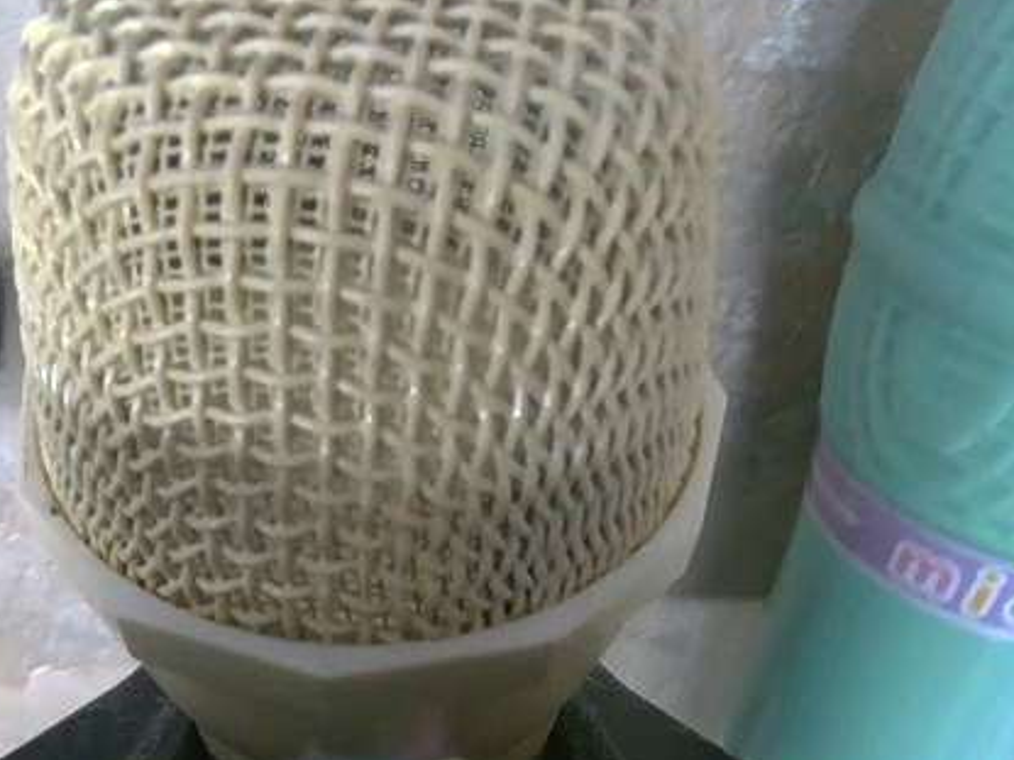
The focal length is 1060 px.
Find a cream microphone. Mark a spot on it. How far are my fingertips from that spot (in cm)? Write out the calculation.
Where the fingertips would meet: pixel (377, 684), depth ≈ 14.8 cm
Cream microphone: pixel (367, 133), depth ≈ 6.0 cm
Ahead = object depth - fingertip depth = 6.0 - 14.8 = -8.8 cm
Right of the fingertips ≈ 0.1 cm
Down from the fingertips ≈ -4.7 cm
Distance = sqrt(ahead^2 + right^2 + down^2) = sqrt((-8.8)^2 + 0.1^2 + (-4.7)^2) = 10.0 cm
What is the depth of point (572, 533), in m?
0.072
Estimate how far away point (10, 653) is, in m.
0.185
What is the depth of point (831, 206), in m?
0.123
